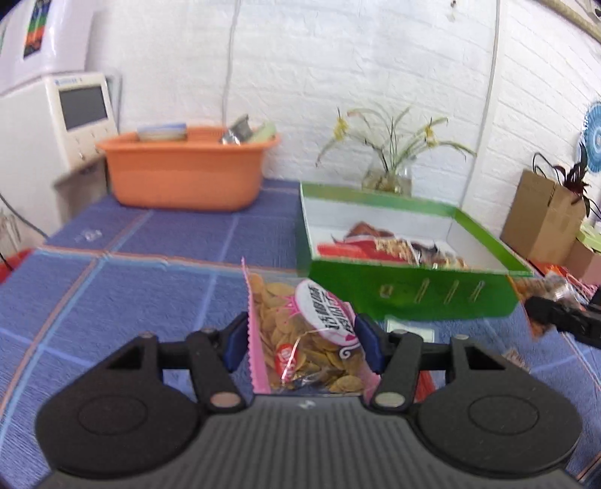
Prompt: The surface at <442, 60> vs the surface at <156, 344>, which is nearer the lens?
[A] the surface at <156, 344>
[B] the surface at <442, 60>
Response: A

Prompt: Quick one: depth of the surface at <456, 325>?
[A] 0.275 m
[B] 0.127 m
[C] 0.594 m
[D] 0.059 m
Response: A

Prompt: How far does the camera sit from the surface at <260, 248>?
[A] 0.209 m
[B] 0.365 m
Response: B

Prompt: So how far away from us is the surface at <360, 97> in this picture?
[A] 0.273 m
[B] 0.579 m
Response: B

